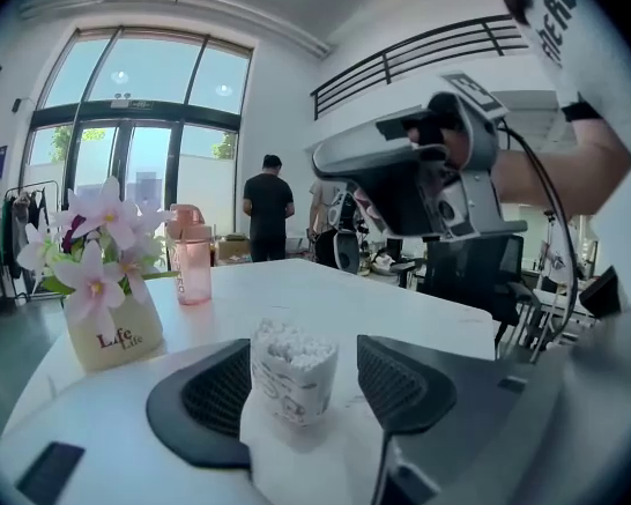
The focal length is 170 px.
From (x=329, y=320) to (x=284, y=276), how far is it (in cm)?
26.4

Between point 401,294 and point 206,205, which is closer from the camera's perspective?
point 401,294

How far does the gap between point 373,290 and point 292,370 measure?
0.375 m

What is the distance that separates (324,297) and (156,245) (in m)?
0.324

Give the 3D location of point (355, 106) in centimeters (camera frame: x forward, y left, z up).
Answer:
(200.3, -57.6, 202.8)

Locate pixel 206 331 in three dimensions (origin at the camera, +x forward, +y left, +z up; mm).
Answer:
(223, 166, -120)

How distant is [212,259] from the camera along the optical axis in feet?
6.791

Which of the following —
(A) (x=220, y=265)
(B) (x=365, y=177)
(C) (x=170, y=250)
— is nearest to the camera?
(B) (x=365, y=177)

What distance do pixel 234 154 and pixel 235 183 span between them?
1.558 ft

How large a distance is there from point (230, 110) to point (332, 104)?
5.568ft

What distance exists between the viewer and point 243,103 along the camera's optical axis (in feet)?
7.096

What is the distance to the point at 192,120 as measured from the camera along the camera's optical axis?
181.5 centimetres

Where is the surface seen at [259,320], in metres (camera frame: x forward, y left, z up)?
(0.272, 0.094, -0.115)

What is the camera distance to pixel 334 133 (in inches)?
92.27

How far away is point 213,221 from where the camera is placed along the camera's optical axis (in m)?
2.305

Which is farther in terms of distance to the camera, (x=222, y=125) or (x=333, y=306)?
(x=222, y=125)

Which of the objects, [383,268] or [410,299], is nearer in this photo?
[410,299]

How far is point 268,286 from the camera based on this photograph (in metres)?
0.436

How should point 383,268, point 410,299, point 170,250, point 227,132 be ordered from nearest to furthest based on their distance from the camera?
point 170,250 < point 410,299 < point 227,132 < point 383,268

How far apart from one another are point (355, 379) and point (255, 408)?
4.22 inches

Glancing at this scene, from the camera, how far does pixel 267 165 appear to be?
1.546 m

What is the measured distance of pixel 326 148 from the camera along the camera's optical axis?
0.408 ft

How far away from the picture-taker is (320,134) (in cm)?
255.4
